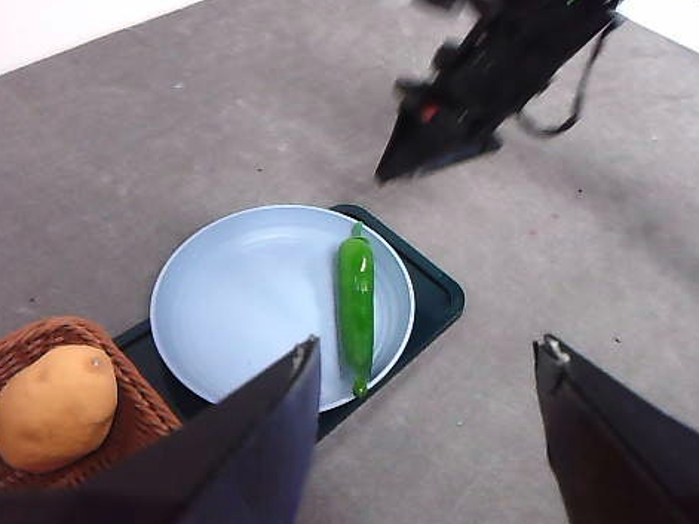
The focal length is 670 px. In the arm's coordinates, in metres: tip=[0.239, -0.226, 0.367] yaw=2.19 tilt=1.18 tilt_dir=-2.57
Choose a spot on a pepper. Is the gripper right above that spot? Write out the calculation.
Pepper: at (356, 309)
Where the gripper would land: below the image
Offset right in the image ≈ -0.028 m
Offset up in the image ≈ 0.276 m
Image right, in the arm's axes = (cos(yaw), sin(yaw)) = (cos(2.19), sin(2.19)) = (-0.580, 0.814)
Image up, in the arm's axes = (-sin(yaw), cos(yaw)) = (-0.814, -0.580)
Move = offset right · image right + offset up · image up = -0.028 · (-0.580, 0.814) + 0.276 · (-0.814, -0.580) = (-0.208, -0.183) m
Target = tip + move = (0.239, -0.226) + (-0.208, -0.183) = (0.031, -0.409) m
Distance to move = √((-0.208)² + (-0.183)²) = 0.277 m
Lined up (within 0.02 m)? 0.277 ≥ 0.02, so no
